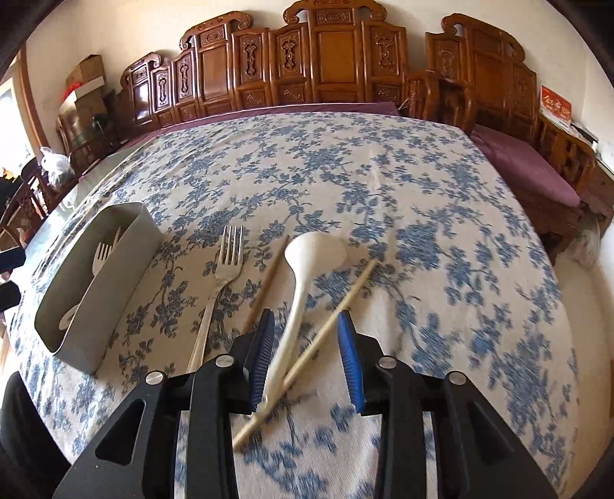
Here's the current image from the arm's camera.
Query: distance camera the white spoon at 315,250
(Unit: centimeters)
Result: 19 cm
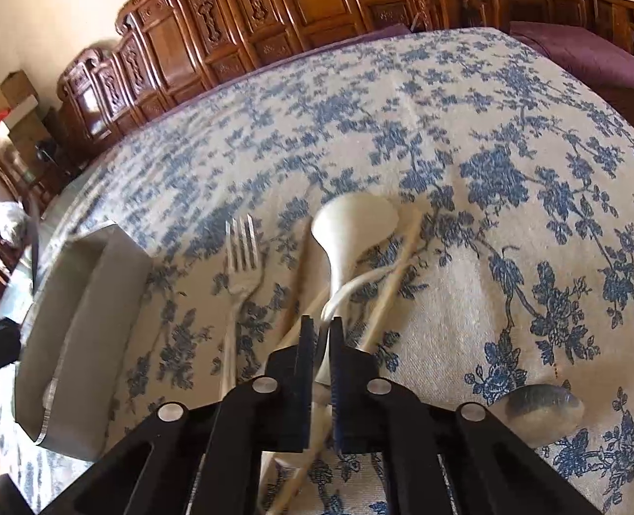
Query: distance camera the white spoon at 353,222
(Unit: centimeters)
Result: 18 cm
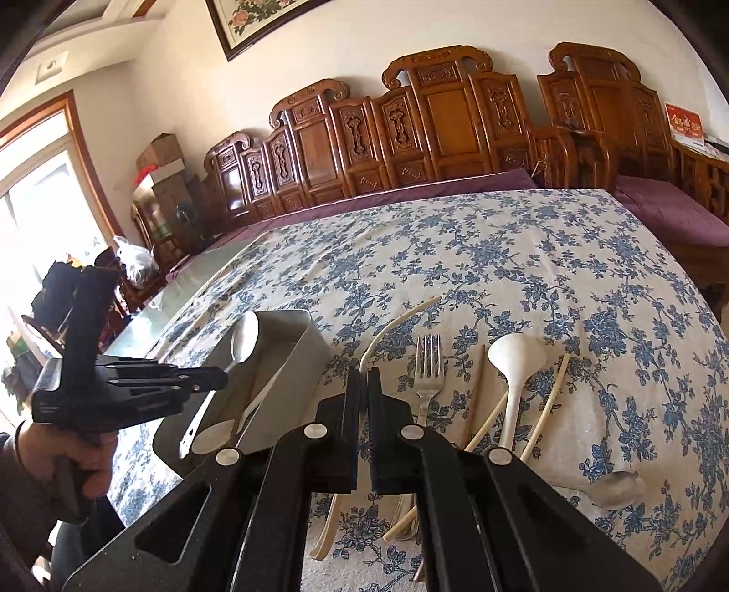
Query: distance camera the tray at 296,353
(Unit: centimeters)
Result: 25 cm
